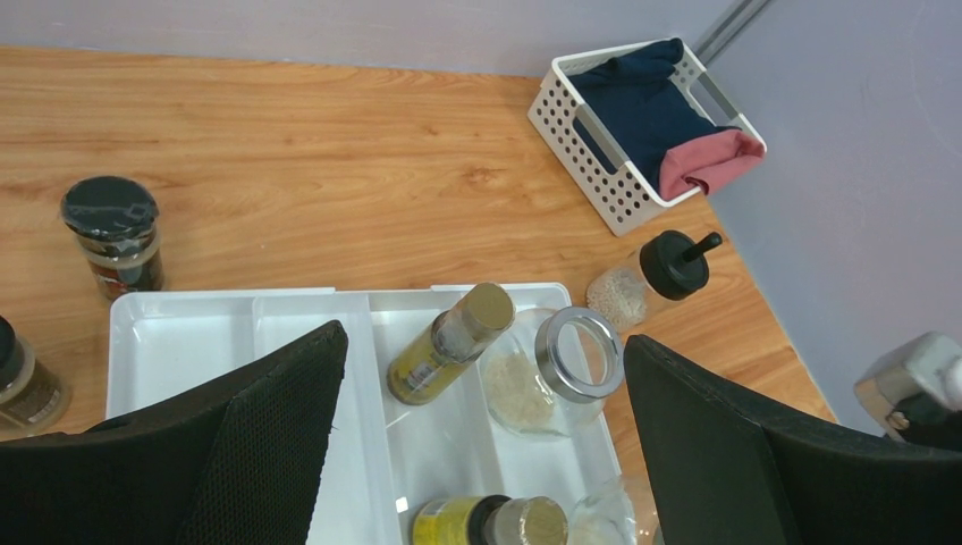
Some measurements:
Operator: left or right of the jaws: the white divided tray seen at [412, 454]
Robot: Left.
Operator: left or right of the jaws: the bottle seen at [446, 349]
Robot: Left.
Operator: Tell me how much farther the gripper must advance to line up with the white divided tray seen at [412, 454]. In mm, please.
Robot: 52 mm.
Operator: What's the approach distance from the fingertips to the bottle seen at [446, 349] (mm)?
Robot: 75 mm.
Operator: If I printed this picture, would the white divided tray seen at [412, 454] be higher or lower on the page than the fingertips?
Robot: Lower.
